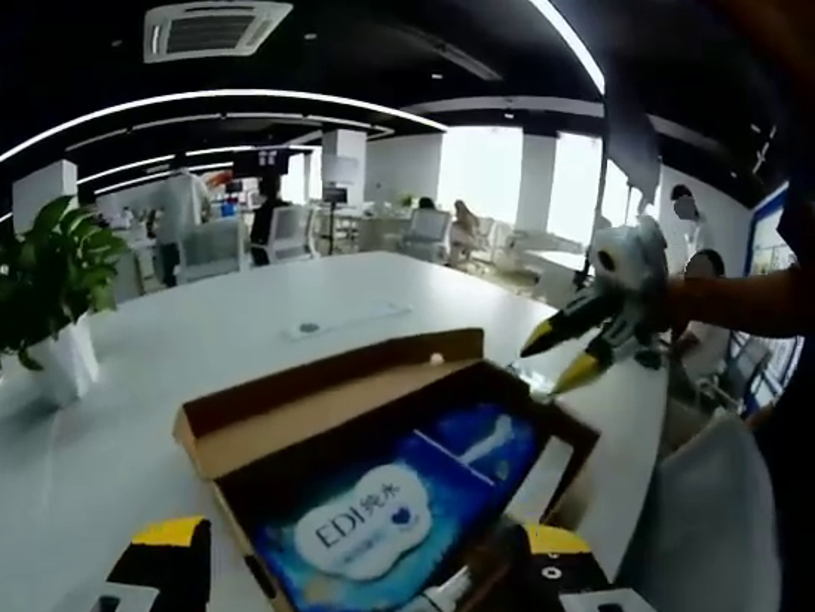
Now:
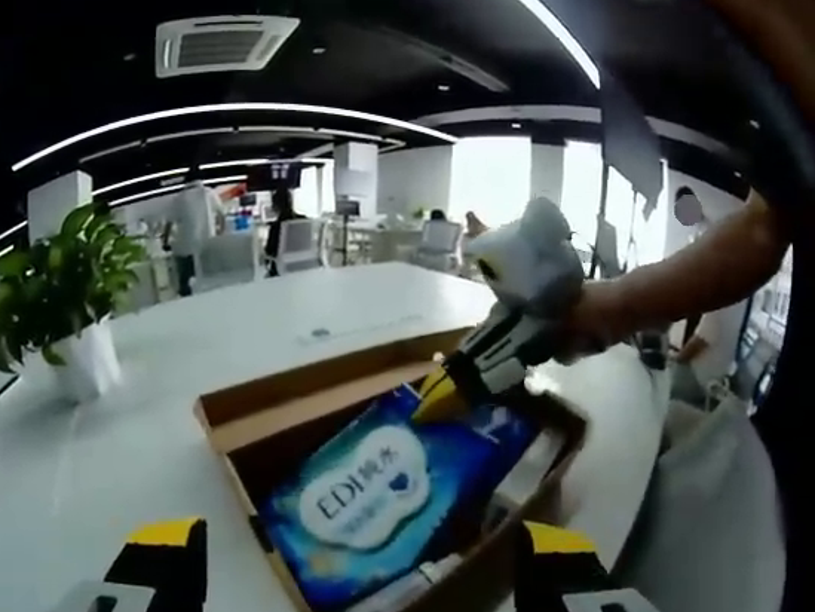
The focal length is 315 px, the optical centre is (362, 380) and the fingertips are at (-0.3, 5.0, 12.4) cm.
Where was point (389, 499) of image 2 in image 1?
[391, 532]
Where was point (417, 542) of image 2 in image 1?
[419, 576]
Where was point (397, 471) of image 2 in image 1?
[398, 505]
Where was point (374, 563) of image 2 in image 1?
[376, 595]
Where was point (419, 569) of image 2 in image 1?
[422, 595]
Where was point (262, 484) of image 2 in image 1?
[254, 512]
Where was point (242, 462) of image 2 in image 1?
[231, 489]
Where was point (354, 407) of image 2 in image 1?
[349, 425]
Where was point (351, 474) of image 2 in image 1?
[352, 506]
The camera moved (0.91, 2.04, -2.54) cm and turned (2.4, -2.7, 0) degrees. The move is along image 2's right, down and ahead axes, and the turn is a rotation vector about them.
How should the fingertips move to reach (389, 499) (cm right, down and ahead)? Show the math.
In image 1: (391, 532)
Lens distortion: too large to triangulate
Depth by eye: about 22.7 cm
Right of the camera: about 2.1 cm
Down from the camera: about 9.1 cm
From the fingertips = (right, down, depth) - fingertips = (2.1, 9.1, 22.7) - (-0.3, 5.0, 12.4) = (2.4, 4.1, 10.3) cm
Between the fingers? no
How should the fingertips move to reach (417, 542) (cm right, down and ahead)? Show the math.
In image 1: (419, 576)
Lens distortion: too large to triangulate
Depth by eye: about 20.8 cm
Right of the camera: about 4.1 cm
Down from the camera: about 12.0 cm
From the fingertips = (right, down, depth) - fingertips = (4.1, 12.0, 20.8) - (-0.3, 5.0, 12.4) = (4.4, 7.0, 8.4) cm
Between the fingers? no
